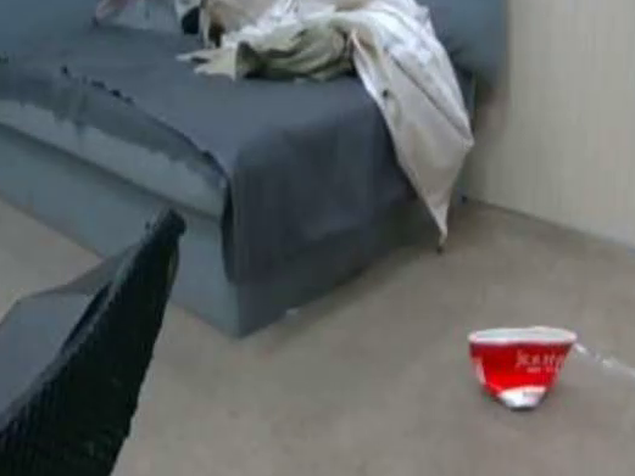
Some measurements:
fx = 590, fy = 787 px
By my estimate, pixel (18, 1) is 187.5 cm from the camera.
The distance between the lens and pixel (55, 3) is 193.2 cm.
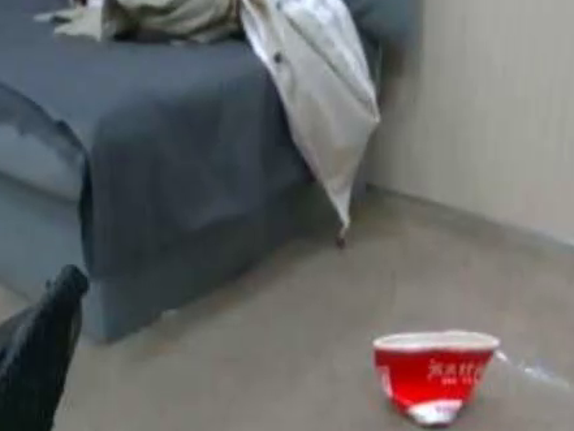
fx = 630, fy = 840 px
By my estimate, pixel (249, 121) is 102.6 cm from the camera.
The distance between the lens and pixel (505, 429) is 78.2 cm.
